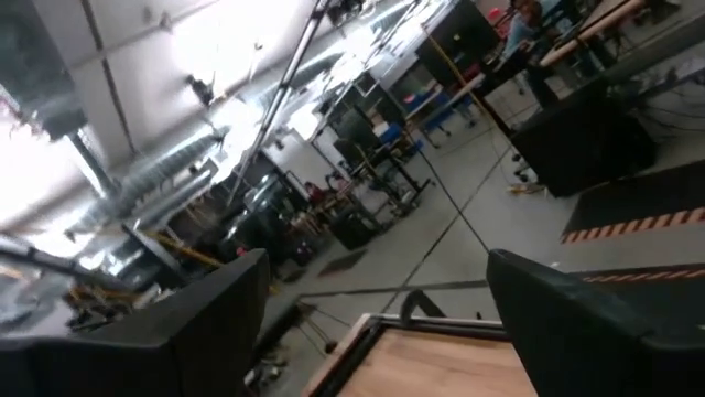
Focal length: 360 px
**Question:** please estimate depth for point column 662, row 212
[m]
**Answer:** Approx. 1.73 m

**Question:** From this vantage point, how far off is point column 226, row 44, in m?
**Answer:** Approx. 3.49 m

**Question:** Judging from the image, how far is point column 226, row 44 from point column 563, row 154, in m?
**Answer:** Approx. 3.11 m

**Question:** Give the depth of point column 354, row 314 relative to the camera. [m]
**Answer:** Approx. 3.48 m

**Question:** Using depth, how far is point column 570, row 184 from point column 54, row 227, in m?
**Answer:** Approx. 4.97 m

